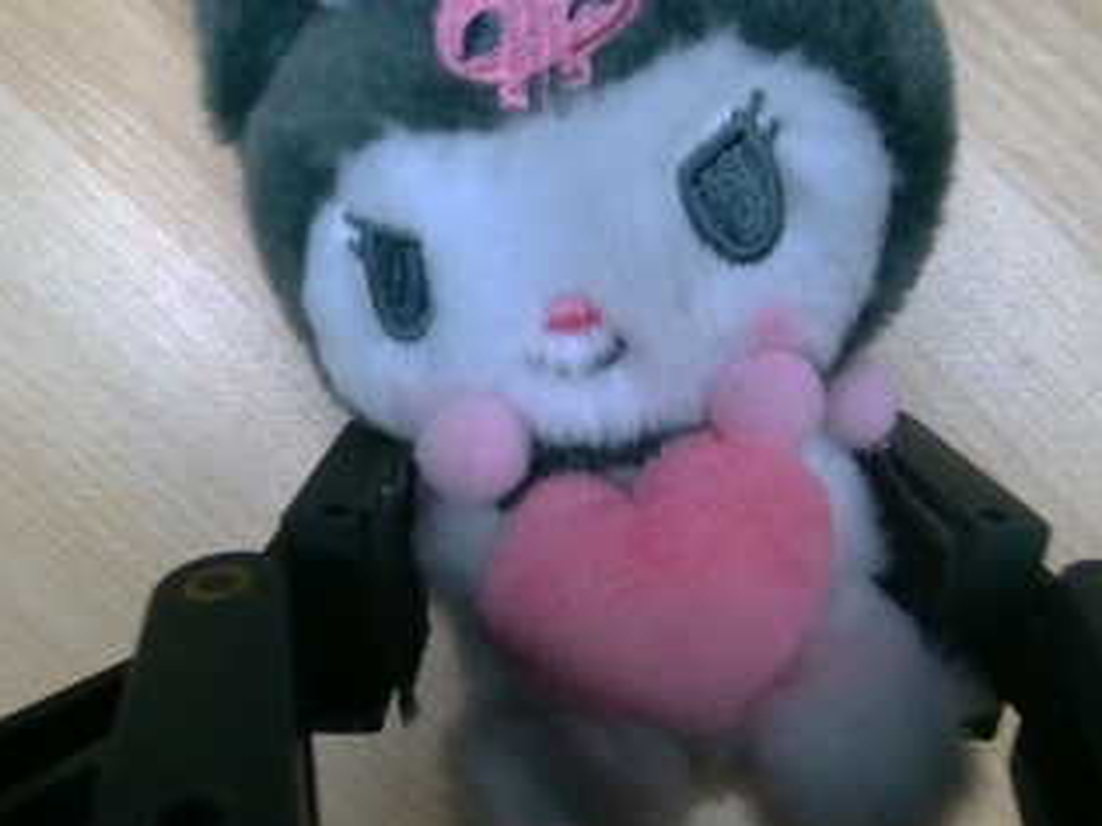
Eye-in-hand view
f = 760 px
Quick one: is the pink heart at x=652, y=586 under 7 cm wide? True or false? true
